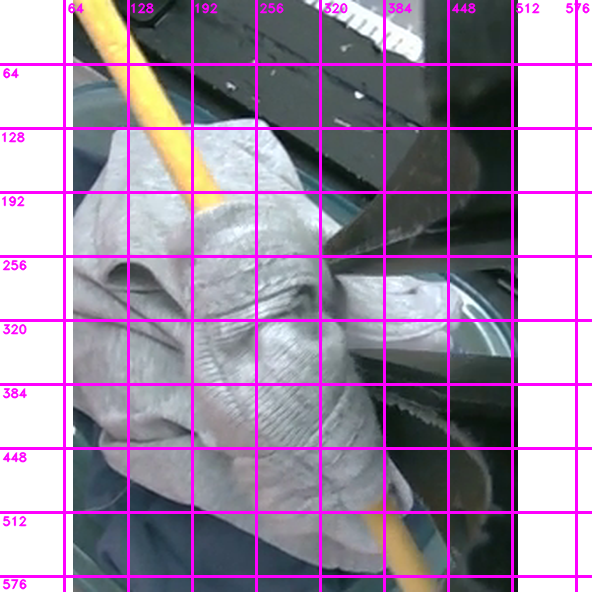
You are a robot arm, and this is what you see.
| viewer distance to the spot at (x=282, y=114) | 52.5 cm |
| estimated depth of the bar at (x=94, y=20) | 17.0 cm |
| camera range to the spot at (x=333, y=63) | 53.5 cm |
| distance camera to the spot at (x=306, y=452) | 11.1 cm |
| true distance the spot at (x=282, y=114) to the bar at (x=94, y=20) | 36.4 cm |
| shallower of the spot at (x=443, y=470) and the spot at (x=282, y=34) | the spot at (x=443, y=470) |
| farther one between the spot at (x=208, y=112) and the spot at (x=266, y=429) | the spot at (x=208, y=112) |
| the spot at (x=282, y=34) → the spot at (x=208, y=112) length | 8.6 cm |
